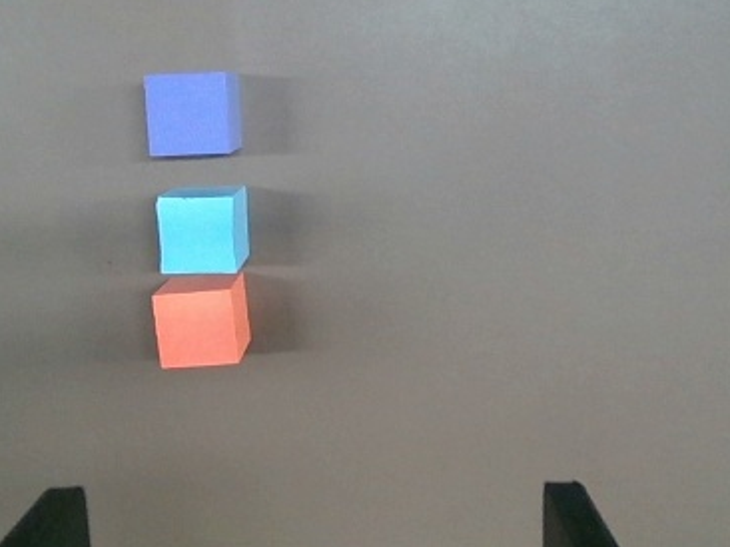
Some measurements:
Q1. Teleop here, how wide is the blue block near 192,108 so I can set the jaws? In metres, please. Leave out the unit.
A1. 0.068

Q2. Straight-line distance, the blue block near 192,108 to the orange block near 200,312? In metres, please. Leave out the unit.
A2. 0.157

